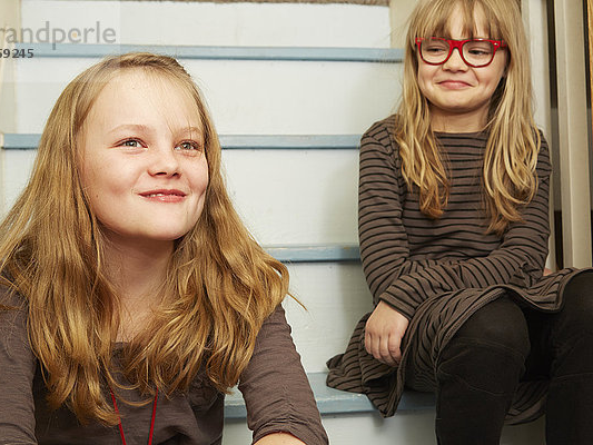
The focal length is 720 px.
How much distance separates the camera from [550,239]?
138cm

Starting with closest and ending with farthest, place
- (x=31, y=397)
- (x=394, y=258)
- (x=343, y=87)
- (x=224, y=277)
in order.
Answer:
1. (x=31, y=397)
2. (x=224, y=277)
3. (x=394, y=258)
4. (x=343, y=87)

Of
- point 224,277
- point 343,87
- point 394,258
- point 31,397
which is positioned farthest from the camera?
point 343,87

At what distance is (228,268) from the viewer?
3.34ft

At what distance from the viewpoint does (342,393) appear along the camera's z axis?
118cm

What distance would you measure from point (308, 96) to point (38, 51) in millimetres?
614

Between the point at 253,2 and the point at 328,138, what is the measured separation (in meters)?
0.64

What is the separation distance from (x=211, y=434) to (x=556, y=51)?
92cm

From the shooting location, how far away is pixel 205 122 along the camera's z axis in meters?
1.01

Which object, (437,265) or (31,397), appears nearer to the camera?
(31,397)

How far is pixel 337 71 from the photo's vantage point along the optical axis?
5.51 feet

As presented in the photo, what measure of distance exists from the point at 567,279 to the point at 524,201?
0.86ft

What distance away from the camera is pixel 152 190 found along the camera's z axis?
0.91m

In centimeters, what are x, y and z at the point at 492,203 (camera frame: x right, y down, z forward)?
(35, -3, 129)

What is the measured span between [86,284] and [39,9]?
107 centimetres

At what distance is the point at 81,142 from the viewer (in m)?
0.95

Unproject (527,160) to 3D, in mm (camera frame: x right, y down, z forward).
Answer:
(416, -111, 1295)

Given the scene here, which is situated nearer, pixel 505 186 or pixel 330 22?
pixel 505 186

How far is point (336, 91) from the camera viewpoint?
66.0 inches

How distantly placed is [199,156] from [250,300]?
0.68ft

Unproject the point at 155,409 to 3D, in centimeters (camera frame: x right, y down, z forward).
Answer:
(-19, 25, 95)

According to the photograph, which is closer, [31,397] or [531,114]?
[31,397]

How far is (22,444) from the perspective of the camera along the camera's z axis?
0.76 metres
